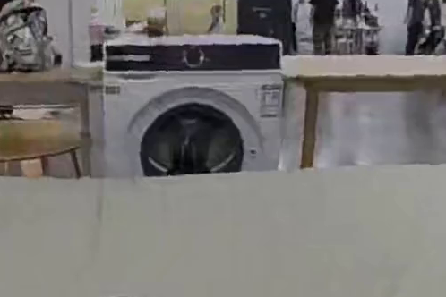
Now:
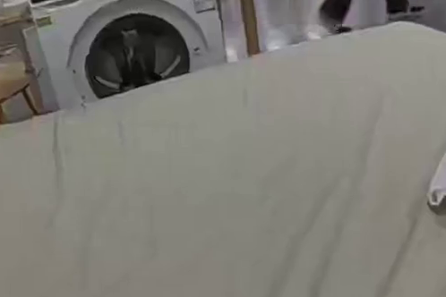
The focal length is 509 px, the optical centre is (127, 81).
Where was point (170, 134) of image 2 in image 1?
[213, 225]
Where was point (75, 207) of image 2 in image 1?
[107, 270]
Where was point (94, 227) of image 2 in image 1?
[121, 294]
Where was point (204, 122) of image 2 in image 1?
[248, 221]
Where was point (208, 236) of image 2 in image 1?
out of view
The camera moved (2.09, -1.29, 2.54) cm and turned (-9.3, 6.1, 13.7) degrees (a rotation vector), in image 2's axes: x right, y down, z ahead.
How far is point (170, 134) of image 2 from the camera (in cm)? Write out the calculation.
Match in image 1: (213, 225)
Lens distortion: too large to triangulate
Depth by eye ~ 86.3 cm
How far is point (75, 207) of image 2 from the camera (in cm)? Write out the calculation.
Match in image 1: (107, 270)
Lens distortion: too large to triangulate
Depth by eye ~ 70.6 cm
